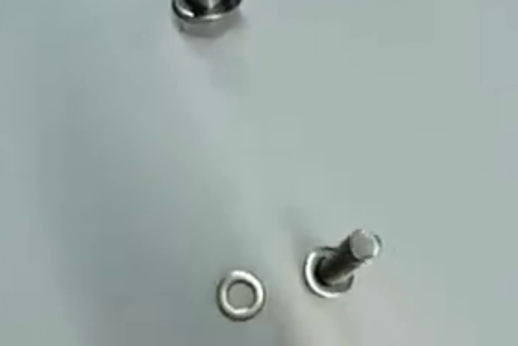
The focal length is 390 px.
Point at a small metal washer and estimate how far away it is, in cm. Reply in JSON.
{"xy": [235, 278], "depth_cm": 15.4}
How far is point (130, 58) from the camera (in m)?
0.18
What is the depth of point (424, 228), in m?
0.16
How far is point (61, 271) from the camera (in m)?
0.15
